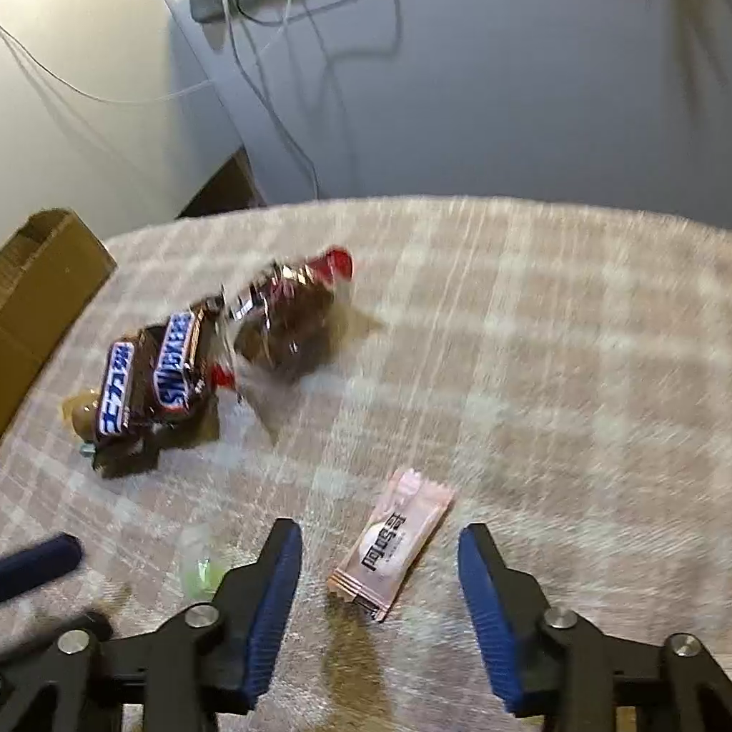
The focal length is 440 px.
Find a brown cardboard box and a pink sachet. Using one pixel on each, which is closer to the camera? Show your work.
Brown cardboard box: at (13, 317), depth: about 22.7 cm
Pink sachet: at (414, 504), depth: about 14.5 cm
Comparison: 14.5 < 22.7
Closer: pink sachet
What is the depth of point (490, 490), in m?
0.142
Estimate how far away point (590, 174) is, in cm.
49.7
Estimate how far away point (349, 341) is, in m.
0.187
